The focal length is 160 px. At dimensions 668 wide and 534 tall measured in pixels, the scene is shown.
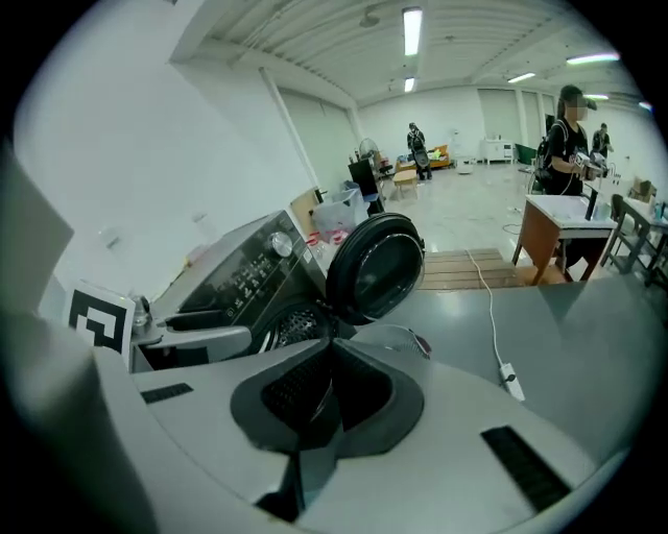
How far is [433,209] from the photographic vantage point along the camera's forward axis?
2379 mm

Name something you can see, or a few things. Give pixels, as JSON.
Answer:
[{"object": "drum", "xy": [295, 326]}]

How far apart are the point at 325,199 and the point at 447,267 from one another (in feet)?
5.174

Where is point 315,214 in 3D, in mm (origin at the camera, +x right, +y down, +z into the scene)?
(-216, -572, 1748)

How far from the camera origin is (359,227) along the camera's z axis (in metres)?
0.468

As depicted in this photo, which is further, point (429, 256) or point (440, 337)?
point (429, 256)

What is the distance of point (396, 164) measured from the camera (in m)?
4.563

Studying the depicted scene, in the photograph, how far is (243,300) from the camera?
0.287 metres

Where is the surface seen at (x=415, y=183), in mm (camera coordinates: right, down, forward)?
(1803, -1803, 3038)

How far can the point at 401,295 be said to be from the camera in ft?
2.027

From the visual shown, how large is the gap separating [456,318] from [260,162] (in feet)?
6.245

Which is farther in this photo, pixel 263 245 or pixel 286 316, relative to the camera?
pixel 286 316

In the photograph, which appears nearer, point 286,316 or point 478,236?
point 286,316

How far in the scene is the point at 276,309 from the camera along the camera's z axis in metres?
0.360

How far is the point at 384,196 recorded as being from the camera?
3.743m

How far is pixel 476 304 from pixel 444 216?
1.872 meters

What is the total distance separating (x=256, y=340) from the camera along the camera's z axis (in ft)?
0.998

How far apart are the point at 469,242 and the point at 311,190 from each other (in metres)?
1.966
